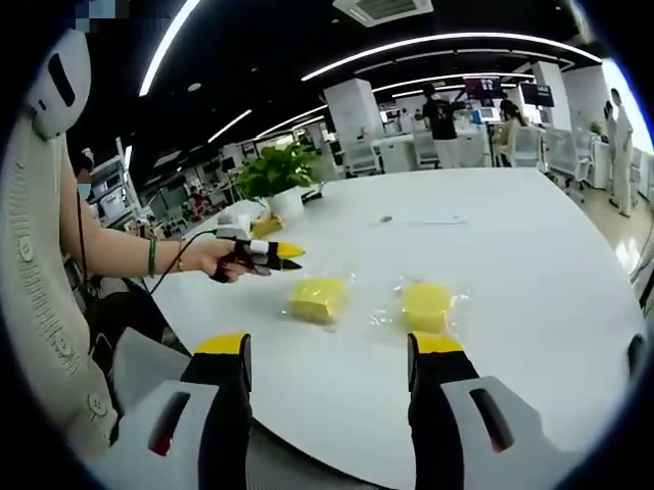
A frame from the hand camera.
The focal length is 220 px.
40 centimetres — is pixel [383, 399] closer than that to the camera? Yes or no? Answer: Yes
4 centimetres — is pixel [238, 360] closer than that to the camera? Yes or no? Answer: No
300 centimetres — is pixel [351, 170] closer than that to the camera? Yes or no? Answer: No
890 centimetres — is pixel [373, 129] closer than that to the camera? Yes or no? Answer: Yes
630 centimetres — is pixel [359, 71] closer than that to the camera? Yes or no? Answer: Yes
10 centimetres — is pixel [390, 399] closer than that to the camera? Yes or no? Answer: No
